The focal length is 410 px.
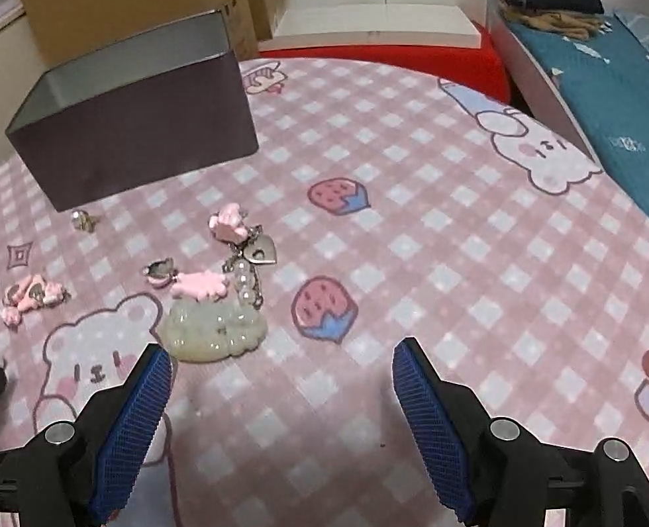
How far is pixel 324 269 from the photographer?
183 millimetres

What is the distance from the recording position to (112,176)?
219mm

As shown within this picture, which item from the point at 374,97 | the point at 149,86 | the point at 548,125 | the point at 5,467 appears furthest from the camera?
the point at 548,125

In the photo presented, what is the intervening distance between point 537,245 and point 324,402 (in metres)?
0.124

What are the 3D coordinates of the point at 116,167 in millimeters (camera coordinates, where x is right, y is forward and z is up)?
(-122, 215, 57)

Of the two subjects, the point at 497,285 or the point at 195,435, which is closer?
the point at 195,435

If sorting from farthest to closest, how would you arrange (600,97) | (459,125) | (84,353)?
(600,97) > (459,125) > (84,353)

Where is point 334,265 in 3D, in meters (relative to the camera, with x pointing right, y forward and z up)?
(0.004, 0.184, -0.001)

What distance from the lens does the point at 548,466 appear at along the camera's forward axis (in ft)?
0.215

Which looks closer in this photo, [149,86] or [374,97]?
[149,86]

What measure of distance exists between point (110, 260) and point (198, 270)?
0.178 feet

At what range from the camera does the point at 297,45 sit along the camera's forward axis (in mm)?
1114

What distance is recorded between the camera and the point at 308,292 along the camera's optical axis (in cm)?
17.6

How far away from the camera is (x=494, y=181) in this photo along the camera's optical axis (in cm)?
20.9

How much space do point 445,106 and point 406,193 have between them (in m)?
0.094

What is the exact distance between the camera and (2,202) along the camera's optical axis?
24.3 cm

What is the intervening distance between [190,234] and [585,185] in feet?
0.741

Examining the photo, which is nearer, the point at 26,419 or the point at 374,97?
the point at 26,419

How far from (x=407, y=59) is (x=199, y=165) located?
105.5cm

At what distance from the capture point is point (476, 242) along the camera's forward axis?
185mm

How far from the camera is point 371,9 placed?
1211mm

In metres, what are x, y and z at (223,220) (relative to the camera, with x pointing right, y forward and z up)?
(-0.048, 0.193, 0.021)

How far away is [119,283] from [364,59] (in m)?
1.118
